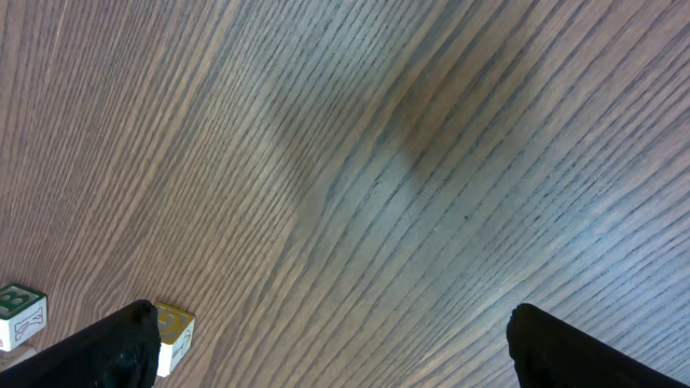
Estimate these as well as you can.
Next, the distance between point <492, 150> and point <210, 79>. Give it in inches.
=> From point <492, 150> to point <210, 79> it is 6 inches.
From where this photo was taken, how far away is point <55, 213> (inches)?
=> From where the picture was taken, point <55, 213> is about 9 inches away.
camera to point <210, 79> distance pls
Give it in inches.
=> The range from the camera to point <210, 79> is 7 inches.
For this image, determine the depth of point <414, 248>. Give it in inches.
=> The distance from the camera to point <414, 248> comes out to 8 inches.
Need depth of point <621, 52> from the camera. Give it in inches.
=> The camera sees point <621, 52> at a depth of 6 inches.
